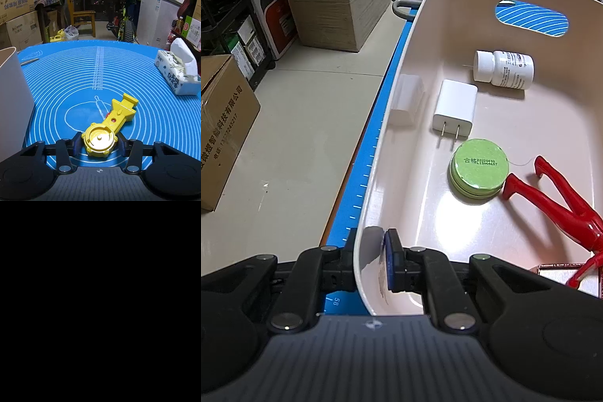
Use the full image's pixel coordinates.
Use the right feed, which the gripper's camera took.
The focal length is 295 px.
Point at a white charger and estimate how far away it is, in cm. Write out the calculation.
Location: (454, 108)
Edge pixels: (436, 104), (473, 113)
Size in pixels = √((473 − 436)² + (113 − 104)²) = 38 px
True size ≈ 3.4 cm
Depth = focal length × true size / size in pixels = 295 × 3.4 / 38 = 26.4 cm
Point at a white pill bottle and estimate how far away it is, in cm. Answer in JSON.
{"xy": [504, 70], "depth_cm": 26.3}
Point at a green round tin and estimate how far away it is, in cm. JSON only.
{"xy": [478, 169], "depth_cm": 22.4}
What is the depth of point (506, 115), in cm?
27.3
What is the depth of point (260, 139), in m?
0.856
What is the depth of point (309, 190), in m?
0.769
